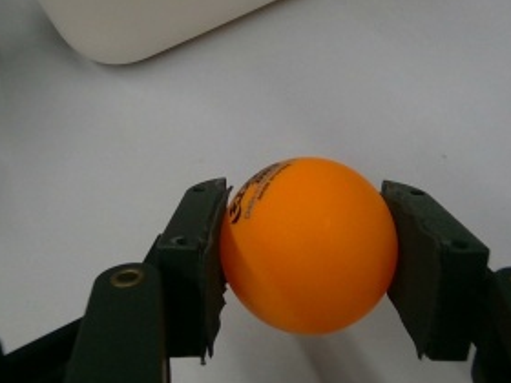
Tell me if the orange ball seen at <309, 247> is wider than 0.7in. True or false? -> true
